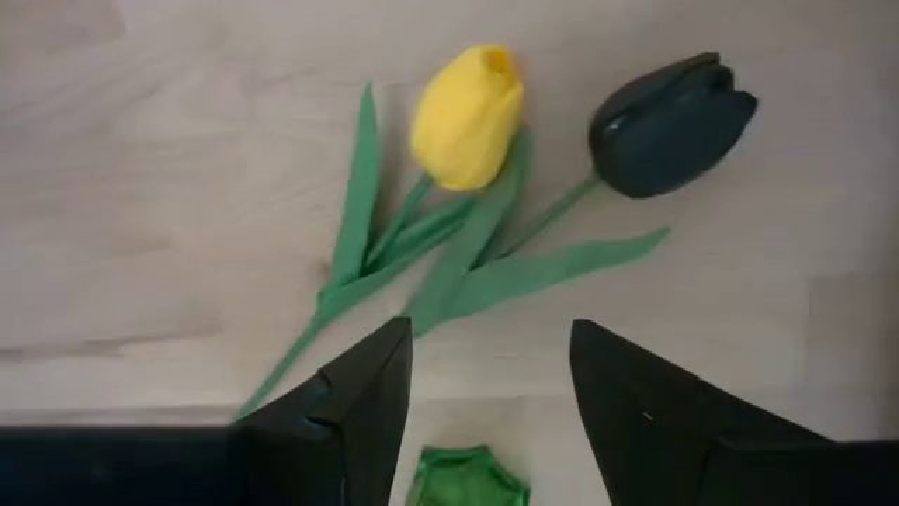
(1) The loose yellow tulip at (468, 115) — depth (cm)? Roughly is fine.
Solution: 14 cm
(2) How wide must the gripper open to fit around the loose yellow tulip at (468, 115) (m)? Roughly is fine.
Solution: 0.03 m
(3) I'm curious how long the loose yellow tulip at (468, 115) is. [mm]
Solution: 47 mm
